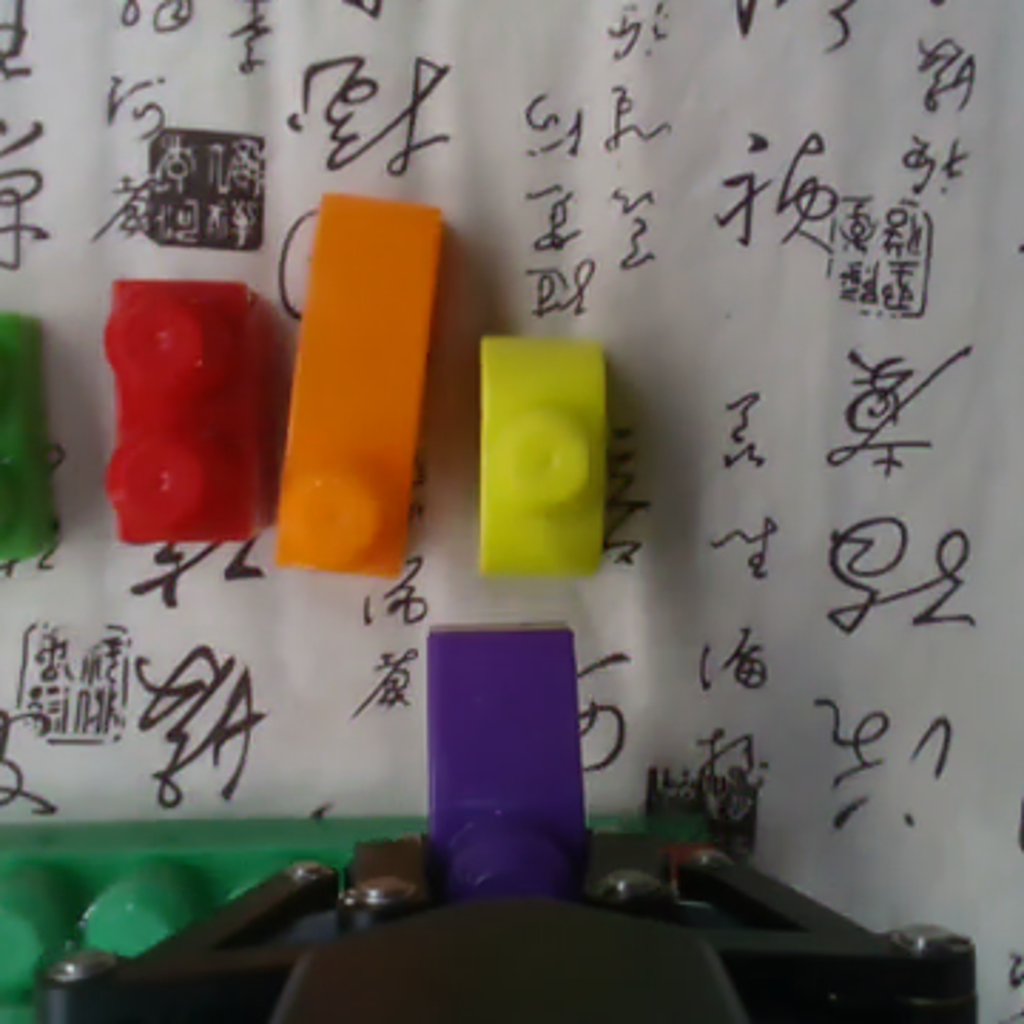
Prompt: If this photo were rotated a full 360 degrees, would the yellow-green brick seen at 541,371 end up to the left or right of the orange brick seen at 365,328?
Response: right

Prompt: Sweeping across the image from its right edge, which of the yellow-green brick seen at 541,371 or the orange brick seen at 365,328 would the gripper draw level with first?
Response: the yellow-green brick

